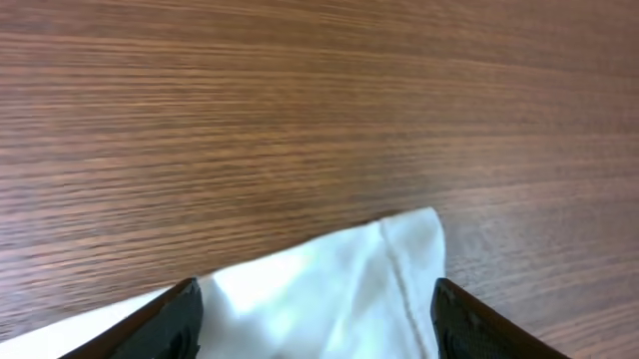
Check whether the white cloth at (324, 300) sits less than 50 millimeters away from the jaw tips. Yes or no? Yes.
